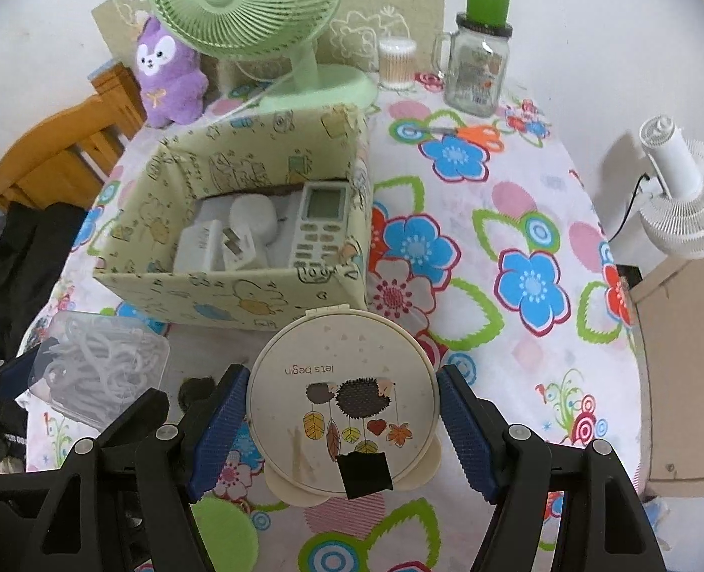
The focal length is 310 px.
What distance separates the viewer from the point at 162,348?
0.402 feet

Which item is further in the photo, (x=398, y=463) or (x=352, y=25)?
(x=352, y=25)

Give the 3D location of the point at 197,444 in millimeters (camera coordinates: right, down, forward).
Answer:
(-41, 42, 66)

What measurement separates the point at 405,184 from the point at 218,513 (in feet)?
1.143

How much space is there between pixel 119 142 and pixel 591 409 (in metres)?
0.946

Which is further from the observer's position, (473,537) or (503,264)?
(503,264)

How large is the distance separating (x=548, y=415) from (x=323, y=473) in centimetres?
19.7

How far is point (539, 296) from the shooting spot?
9.48 inches

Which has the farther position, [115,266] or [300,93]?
[300,93]

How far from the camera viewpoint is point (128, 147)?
413mm

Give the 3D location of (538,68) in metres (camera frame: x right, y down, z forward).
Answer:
(0.338, -0.391, 0.374)

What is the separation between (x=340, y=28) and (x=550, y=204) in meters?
0.407

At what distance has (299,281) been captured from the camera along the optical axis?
0.505 ft

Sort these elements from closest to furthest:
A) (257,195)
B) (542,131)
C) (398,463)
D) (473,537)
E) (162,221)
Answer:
(398,463)
(473,537)
(162,221)
(257,195)
(542,131)

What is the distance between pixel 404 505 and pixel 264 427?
14.6cm

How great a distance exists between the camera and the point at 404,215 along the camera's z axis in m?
0.287

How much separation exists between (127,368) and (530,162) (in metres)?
0.429

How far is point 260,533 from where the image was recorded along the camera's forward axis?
173mm

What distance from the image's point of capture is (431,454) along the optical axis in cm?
10.5

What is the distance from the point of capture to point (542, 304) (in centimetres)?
23.7

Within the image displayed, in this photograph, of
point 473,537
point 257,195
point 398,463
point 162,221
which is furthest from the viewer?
point 257,195

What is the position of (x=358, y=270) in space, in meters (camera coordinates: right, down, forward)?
(0.003, -0.008, 0.158)

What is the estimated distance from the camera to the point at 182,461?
2.42 inches
